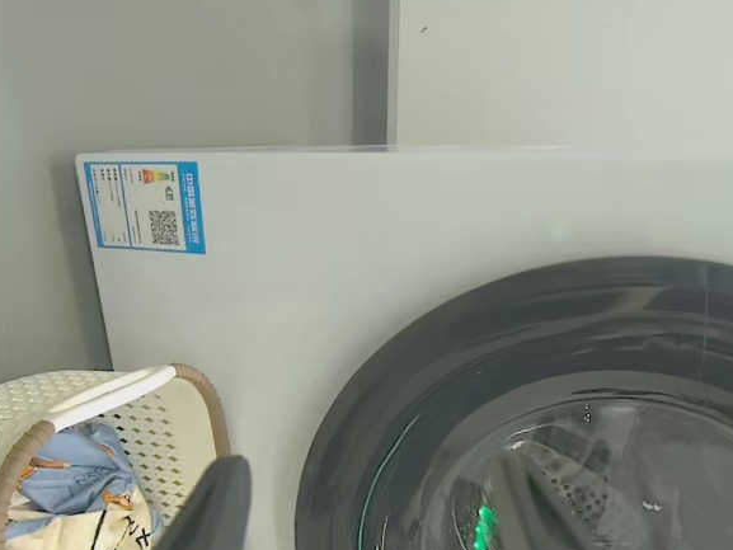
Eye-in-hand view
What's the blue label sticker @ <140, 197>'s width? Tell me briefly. Width-wise, the blue label sticker @ <140, 197> comes in at 2.5 inches.
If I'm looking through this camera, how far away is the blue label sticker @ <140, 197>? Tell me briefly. The estimated depth of the blue label sticker @ <140, 197> from the camera is 18.4 inches.
